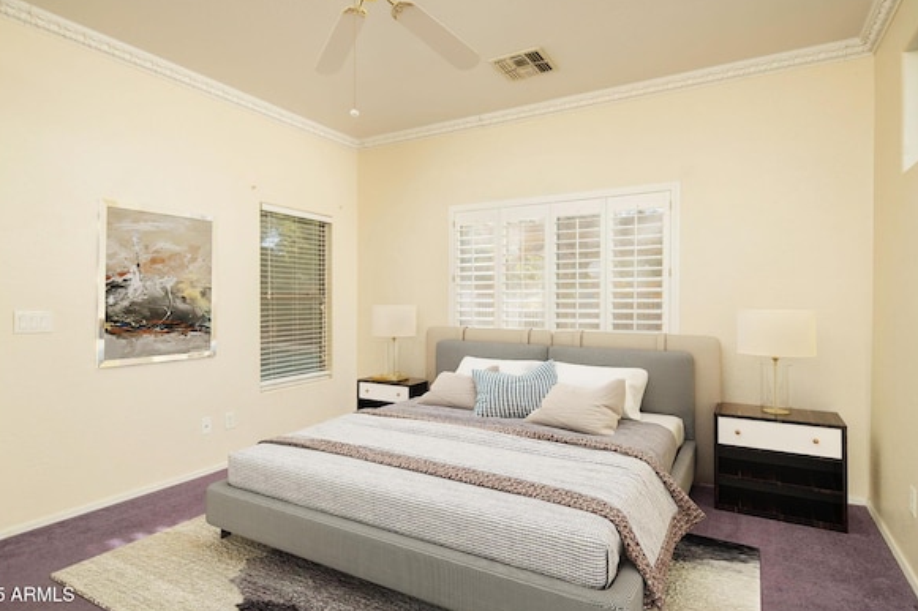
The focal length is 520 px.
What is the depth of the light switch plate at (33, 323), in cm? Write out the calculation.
Edges: (13, 322), (53, 322)
Physical span ~ 23.5 cm
Apparent span = 53 - 13 = 40 px
Distance = focal length * physical span / apparent span = 520 * 23.5 / 40 = 305.5 cm
